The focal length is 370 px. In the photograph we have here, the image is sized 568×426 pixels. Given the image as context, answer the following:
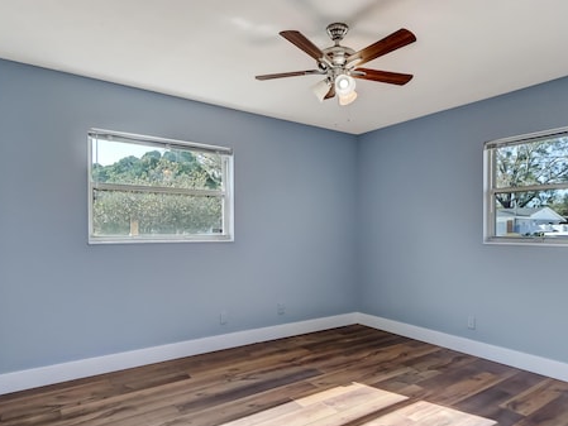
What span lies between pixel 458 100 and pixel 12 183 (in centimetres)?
398

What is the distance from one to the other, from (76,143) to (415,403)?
3.35m

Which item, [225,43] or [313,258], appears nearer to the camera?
[225,43]

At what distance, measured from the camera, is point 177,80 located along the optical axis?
325cm

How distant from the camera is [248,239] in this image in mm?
4075

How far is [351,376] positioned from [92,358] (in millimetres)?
2203

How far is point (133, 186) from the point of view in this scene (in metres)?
3.45

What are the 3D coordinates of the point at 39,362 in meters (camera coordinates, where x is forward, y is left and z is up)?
(2.90, 1.92, -1.18)

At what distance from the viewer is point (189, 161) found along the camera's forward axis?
380 cm

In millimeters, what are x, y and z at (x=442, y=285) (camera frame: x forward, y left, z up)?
(3975, -1704, -784)

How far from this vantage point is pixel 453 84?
10.8 feet

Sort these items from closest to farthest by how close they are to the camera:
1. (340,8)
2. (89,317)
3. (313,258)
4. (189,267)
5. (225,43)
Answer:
(340,8) → (225,43) → (89,317) → (189,267) → (313,258)

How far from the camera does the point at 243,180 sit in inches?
160

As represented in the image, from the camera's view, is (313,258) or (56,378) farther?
(313,258)

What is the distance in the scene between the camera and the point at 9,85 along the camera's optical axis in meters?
2.90

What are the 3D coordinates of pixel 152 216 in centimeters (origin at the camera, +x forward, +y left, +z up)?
(356, 125, -4)

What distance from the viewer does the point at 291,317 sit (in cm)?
436

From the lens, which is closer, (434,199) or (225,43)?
(225,43)

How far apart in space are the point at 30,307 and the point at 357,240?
12.0 feet

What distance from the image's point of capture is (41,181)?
2989 millimetres

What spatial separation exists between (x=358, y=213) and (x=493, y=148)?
71.7 inches

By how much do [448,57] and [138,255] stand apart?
9.93 ft

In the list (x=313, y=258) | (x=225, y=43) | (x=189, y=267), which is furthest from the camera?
(x=313, y=258)
